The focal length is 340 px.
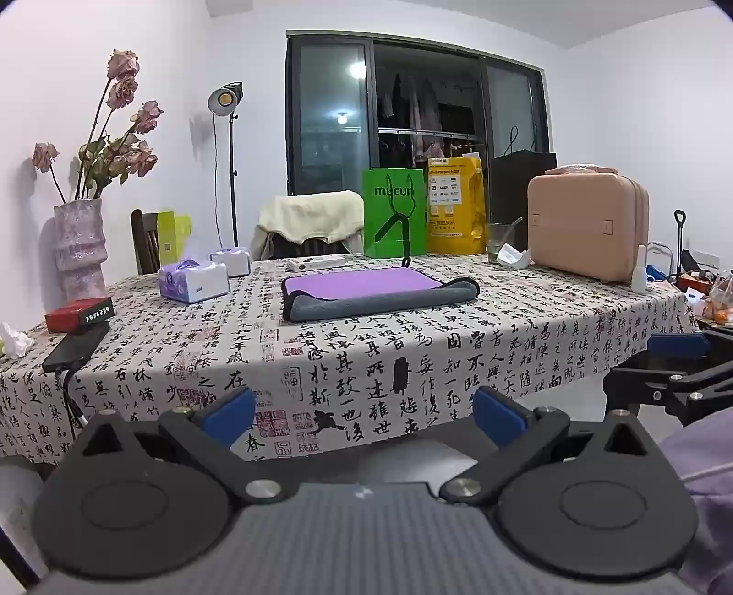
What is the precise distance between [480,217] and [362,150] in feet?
5.633

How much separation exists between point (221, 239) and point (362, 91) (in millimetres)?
1563

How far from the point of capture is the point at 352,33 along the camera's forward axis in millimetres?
2048

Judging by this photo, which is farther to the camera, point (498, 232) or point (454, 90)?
point (454, 90)

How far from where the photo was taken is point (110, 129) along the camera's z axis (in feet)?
2.527

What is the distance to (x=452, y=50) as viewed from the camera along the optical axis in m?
2.291

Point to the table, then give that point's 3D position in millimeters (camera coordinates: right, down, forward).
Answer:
[527, 338], at (217, 46, 421)

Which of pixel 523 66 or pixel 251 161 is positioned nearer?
pixel 251 161

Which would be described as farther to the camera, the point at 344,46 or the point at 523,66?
the point at 523,66

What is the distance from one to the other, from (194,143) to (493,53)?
2.583 metres

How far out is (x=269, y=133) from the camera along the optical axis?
209.9 cm

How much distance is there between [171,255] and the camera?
74.1cm

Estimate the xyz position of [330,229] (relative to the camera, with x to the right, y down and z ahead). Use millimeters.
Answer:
(-186, -414, 1835)

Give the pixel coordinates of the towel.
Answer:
(372, 292)

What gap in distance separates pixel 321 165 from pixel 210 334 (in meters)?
2.306

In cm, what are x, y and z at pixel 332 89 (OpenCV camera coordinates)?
(-24.8, -166.2, 226.0)

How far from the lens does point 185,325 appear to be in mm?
462

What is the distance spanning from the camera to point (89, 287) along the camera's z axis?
22.99 inches

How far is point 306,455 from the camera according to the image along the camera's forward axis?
38.7 cm
